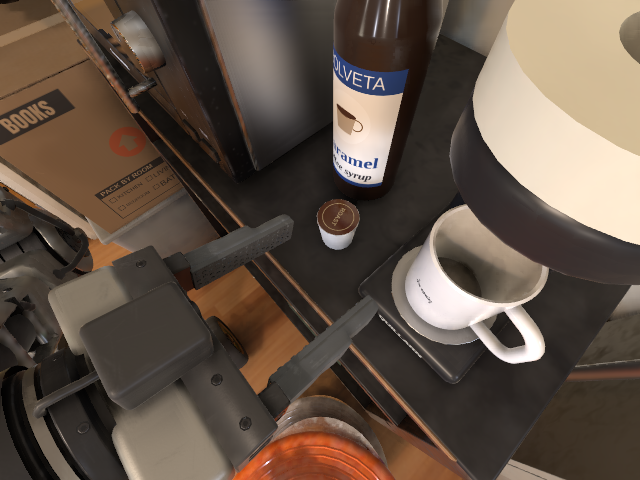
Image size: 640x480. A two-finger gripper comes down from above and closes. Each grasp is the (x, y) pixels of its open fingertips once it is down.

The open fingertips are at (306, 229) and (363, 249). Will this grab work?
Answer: Yes

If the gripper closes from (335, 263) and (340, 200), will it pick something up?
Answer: No

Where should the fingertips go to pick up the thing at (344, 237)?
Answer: [[308, 230], [367, 232]]

